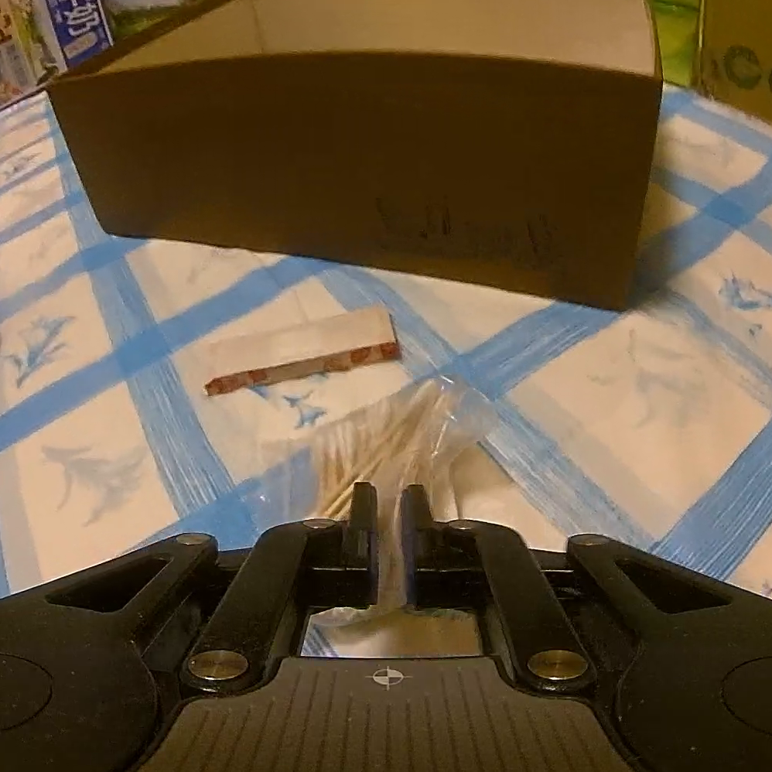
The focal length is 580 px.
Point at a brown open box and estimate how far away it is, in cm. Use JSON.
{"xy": [356, 150], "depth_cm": 24.9}
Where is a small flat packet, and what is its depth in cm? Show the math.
Pixel: (304, 351)
Opposite edges: (204, 371), (394, 331)
Span in the image = √((394 - 204)² + (371 - 331)²) = 194 px
True span ≈ 8.9 cm
Distance = focal length × true span / span in the image = 580 × 8.9 / 194 = 26.6 cm
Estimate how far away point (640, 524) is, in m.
0.19
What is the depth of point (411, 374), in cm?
24.9
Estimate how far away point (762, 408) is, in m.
0.21
